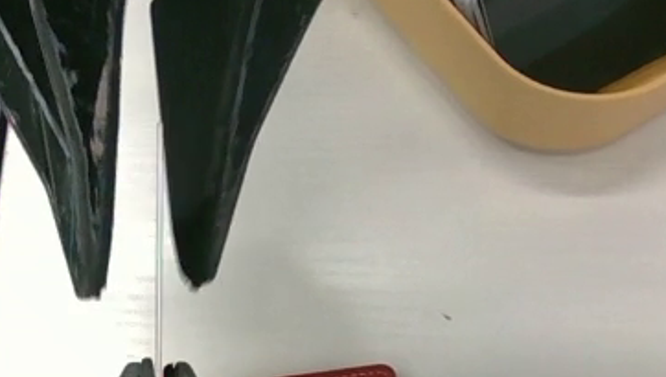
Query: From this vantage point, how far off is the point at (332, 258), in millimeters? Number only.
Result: 299
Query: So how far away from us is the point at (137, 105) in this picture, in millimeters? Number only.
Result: 325
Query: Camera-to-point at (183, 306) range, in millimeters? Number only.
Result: 288
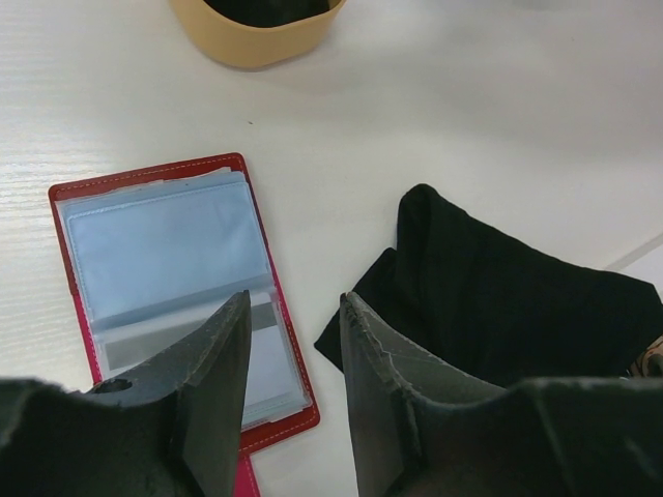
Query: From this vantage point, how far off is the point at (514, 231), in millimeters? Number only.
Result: 327
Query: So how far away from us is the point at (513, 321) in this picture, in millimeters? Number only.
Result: 267
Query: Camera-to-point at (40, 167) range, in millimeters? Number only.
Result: 219
